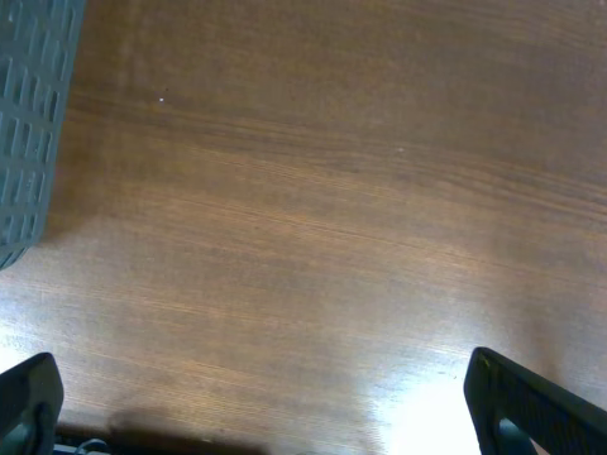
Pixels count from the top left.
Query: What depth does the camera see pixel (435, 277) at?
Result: 446mm
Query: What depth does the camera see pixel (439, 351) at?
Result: 450mm
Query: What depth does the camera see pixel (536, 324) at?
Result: 462mm
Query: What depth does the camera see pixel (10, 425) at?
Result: 73mm
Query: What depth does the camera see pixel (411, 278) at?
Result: 443mm
